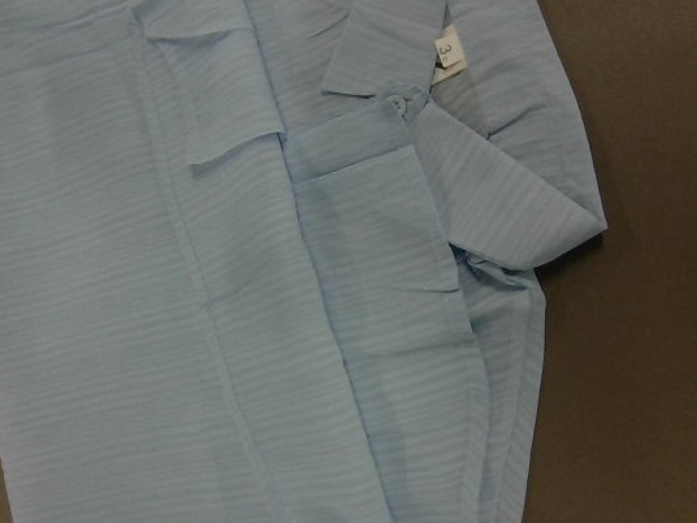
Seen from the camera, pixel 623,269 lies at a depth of 27.9 cm.
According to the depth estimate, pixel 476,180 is 29.8 cm from the camera.
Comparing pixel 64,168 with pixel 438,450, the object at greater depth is pixel 64,168.
